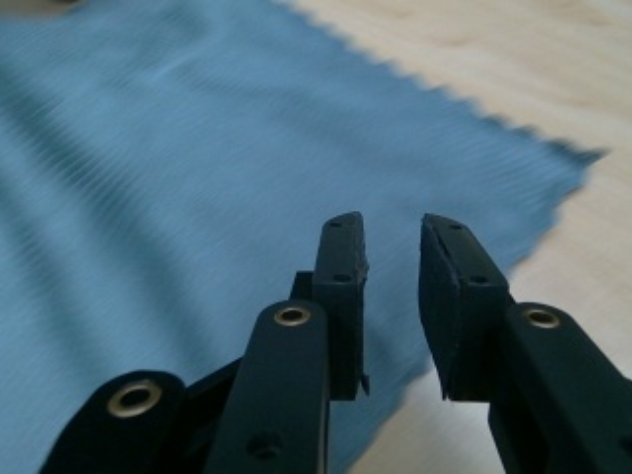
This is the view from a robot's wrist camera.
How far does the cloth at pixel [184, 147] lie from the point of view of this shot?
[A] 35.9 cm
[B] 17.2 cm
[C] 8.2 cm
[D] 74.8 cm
B
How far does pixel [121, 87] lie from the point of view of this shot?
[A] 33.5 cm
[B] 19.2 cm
B
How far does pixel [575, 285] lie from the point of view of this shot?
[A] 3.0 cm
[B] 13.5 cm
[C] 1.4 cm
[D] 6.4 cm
B
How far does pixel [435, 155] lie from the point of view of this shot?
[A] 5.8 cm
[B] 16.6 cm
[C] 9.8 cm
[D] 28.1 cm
B
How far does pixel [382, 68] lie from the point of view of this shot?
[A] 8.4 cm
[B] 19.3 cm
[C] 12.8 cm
B
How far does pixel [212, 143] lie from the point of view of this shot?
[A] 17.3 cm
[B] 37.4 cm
A
